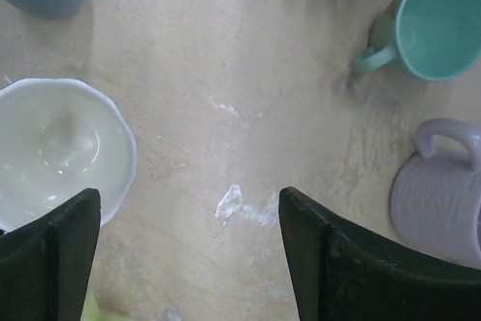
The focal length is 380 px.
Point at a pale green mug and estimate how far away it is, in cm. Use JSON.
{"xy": [432, 34], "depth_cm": 33.6}
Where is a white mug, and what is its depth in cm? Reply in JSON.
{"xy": [442, 196], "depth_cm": 31.8}
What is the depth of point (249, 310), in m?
0.35
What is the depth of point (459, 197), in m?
0.30
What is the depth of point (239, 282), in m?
0.34
